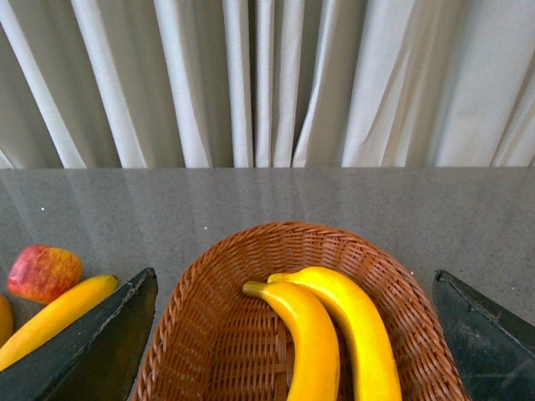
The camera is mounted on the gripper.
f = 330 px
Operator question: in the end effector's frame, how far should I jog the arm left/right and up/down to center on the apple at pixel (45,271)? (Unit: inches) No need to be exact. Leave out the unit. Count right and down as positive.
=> (-10, 7)
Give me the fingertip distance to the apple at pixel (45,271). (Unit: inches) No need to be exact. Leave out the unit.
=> 14
